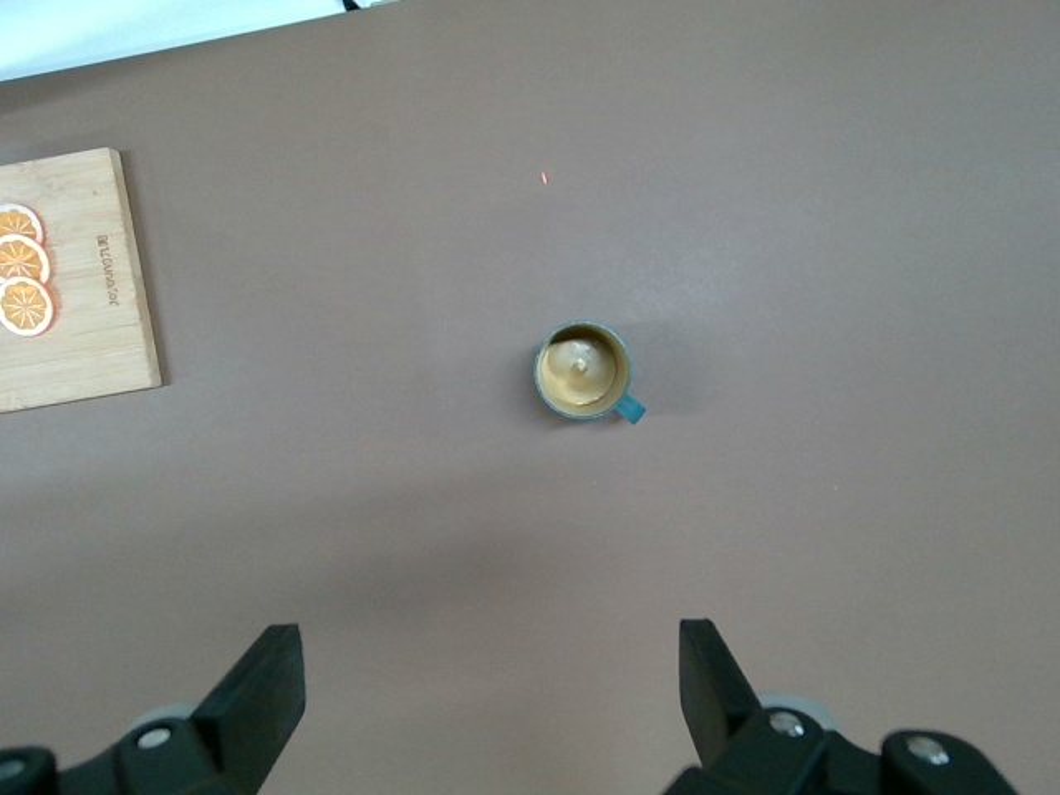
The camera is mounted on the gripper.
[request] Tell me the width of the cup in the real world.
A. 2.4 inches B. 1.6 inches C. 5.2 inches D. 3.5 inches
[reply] D
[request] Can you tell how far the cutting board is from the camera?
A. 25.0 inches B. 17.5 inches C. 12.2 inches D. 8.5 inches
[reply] A
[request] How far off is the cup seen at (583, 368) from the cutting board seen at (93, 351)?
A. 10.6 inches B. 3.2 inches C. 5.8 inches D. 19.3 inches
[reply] D
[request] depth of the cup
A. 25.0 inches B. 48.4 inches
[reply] A
